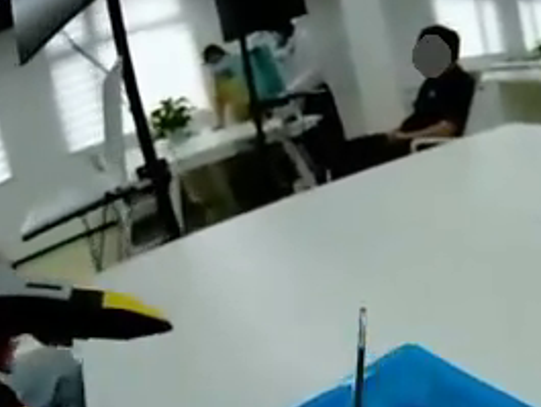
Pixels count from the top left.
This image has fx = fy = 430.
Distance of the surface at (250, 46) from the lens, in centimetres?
190.6 centimetres
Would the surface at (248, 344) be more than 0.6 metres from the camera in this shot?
No
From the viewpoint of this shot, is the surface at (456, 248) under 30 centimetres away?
No
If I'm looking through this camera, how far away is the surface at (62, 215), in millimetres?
777 millimetres
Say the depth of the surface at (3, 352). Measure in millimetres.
235 millimetres
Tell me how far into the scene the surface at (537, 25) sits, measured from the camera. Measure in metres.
4.978 metres
